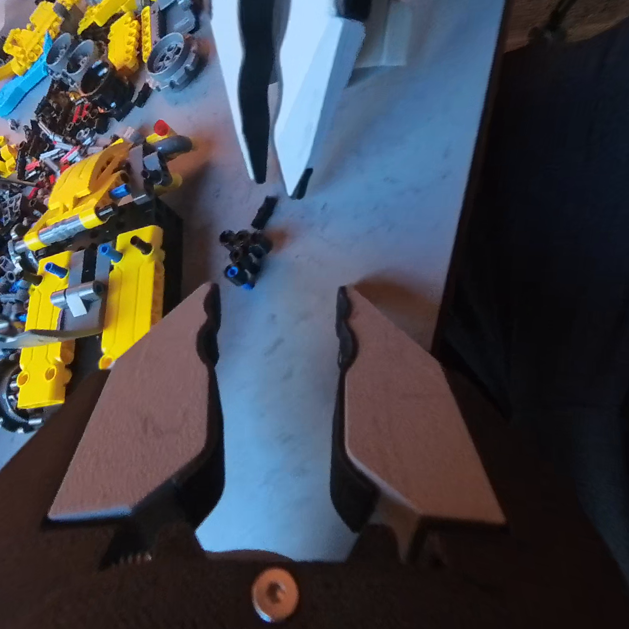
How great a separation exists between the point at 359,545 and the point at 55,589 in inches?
1.72

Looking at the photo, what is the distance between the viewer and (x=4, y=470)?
0.208 ft

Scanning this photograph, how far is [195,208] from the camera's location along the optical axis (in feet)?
0.67

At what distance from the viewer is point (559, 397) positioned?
0.21 m

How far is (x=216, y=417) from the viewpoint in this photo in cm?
7.8

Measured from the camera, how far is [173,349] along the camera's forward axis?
9.5cm

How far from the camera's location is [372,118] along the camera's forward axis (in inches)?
7.03

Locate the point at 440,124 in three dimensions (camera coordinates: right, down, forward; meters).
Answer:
(0.049, -0.077, 0.165)

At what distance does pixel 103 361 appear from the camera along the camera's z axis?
15.1cm

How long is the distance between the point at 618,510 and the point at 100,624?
20.9 cm

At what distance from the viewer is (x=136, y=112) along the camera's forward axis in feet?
0.82

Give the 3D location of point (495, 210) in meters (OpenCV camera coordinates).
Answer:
(0.110, -0.064, 0.255)

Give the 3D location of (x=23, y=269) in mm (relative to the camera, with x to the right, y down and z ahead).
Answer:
(-156, -24, 193)

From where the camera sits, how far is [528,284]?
0.24 metres
